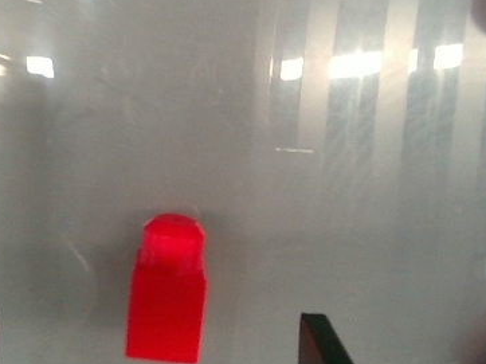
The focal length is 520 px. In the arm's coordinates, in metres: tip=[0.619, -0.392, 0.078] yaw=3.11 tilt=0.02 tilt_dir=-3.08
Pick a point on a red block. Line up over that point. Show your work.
Red block: at (168, 282)
Spot straight below the gripper: (152, 292)
Offset right in the picture ≈ 0.007 m
Offset up in the picture ≈ 0.003 m
Picture right, in the arm's axes = (cos(yaw), sin(yaw)) = (cos(3.11), sin(3.11)) = (-1.000, 0.032)
Picture up, in the arm's axes = (-sin(yaw), cos(yaw)) = (-0.032, -1.000)
Move = offset right × picture right + offset up × picture up = 0.007 × (-1.000, 0.032) + 0.003 × (-0.032, -1.000) = (-0.007, -0.003) m
New position = tip + move = (0.619, -0.392) + (-0.007, -0.003) = (0.612, -0.395) m
Length of the move = √((-0.007)² + (-0.003)²) = 0.008 m
Lined up before moving (within 0.02 m)? 0.008 < 0.02, so yes
